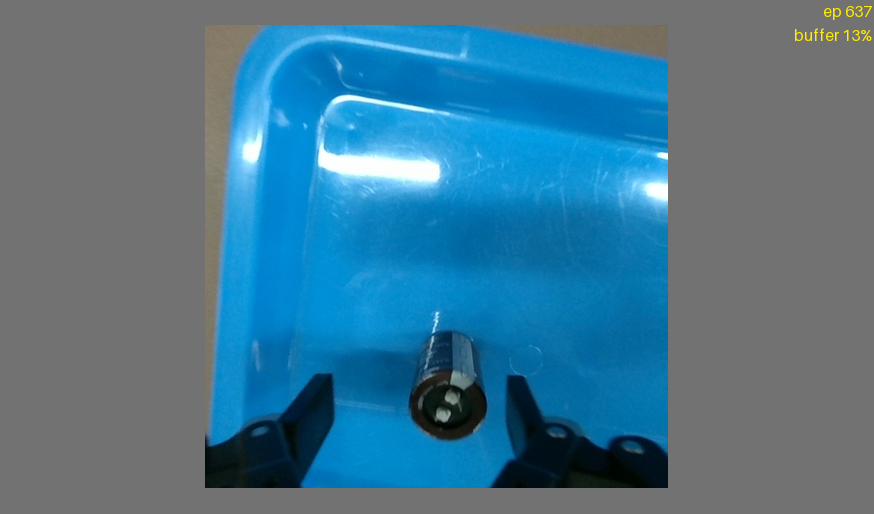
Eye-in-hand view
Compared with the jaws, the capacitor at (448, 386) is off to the right.
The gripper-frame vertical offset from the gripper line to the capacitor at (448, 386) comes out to 1.7 cm up.
